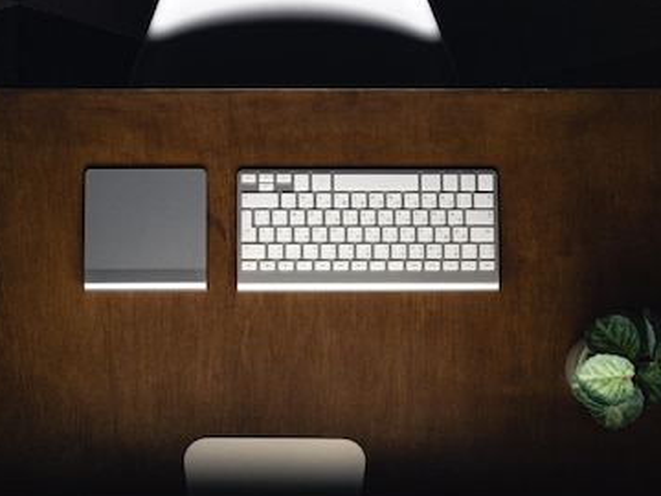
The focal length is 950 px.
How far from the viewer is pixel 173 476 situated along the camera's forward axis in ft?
3.98

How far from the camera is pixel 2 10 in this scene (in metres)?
1.77

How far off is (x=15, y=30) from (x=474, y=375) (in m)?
1.10

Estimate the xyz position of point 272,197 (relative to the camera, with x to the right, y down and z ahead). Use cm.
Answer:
(-7, -6, 123)

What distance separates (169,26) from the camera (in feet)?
4.50

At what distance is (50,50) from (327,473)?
1.00m

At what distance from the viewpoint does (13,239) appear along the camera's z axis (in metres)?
1.23

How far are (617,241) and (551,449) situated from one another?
0.28 meters

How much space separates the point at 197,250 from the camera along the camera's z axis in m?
1.22

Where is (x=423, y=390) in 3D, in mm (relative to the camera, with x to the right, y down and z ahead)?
(120, 185, 1240)

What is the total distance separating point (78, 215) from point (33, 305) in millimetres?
130

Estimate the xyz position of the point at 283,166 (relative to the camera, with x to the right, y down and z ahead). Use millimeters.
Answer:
(-62, -106, 1250)

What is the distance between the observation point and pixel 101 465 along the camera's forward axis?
3.97 feet

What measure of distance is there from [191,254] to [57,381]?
9.4 inches

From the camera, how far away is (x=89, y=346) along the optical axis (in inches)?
47.9

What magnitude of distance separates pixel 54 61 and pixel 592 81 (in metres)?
1.00

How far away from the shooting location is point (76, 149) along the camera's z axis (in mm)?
1238

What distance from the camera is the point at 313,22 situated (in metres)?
1.36
